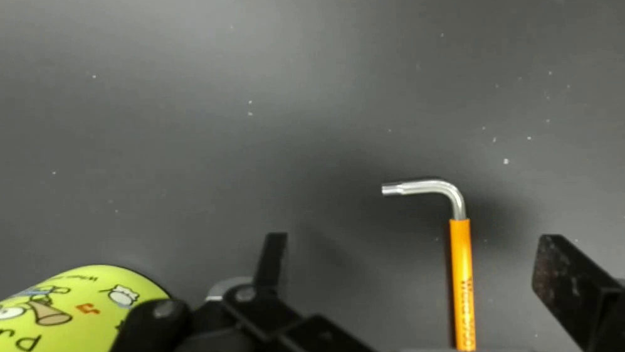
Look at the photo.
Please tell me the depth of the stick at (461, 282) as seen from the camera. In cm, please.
19.1 centimeters.

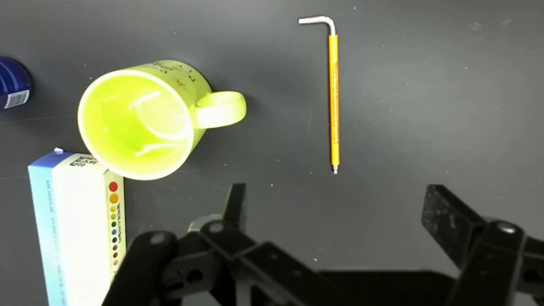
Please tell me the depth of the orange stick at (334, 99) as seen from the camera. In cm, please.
33.3 centimeters.

